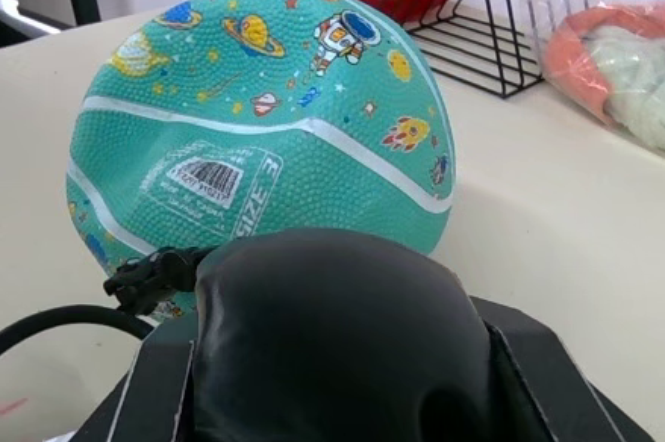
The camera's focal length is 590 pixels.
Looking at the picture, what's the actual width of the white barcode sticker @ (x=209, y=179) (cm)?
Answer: 1.4 cm.
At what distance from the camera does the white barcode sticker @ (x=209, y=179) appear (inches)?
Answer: 8.6 in.
